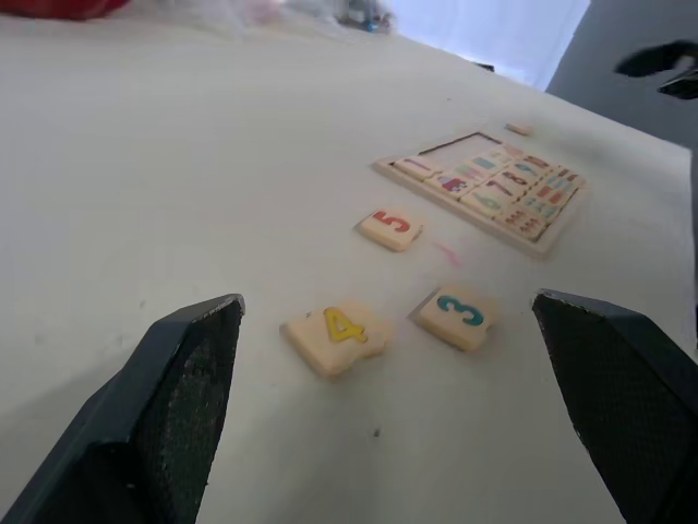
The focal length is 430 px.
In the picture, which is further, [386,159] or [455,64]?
[455,64]

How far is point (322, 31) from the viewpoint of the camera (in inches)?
24.87

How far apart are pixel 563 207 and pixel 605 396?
28.4 centimetres

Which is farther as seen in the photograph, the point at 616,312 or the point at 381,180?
the point at 381,180

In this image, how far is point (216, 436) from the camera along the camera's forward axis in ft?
0.281

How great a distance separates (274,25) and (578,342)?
61.0 cm

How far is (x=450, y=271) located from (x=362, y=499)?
128 mm

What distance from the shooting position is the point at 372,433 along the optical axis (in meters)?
0.129

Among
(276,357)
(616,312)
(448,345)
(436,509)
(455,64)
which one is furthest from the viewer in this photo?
(455,64)

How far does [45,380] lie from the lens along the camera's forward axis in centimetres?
11.5

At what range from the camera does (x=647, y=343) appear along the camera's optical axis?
0.226 ft

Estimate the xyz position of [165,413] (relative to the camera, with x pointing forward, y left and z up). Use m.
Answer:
(0.062, 0.027, -0.022)

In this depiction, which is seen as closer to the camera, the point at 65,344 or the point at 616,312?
the point at 616,312

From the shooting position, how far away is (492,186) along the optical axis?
1.040ft

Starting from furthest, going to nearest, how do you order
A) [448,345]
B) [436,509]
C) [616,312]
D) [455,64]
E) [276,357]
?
[455,64] > [448,345] > [276,357] > [436,509] > [616,312]

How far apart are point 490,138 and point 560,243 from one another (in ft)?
0.648

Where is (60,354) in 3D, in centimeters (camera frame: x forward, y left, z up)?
(12.3, 8.3, -2.7)

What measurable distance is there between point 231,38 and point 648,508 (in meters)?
0.551

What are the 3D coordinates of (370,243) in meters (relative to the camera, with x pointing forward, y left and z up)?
(0.216, -0.011, 0.009)

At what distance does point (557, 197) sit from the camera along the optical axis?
0.339m

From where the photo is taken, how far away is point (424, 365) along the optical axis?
15.8 centimetres

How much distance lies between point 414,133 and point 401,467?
315mm

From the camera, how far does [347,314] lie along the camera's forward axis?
0.164 m
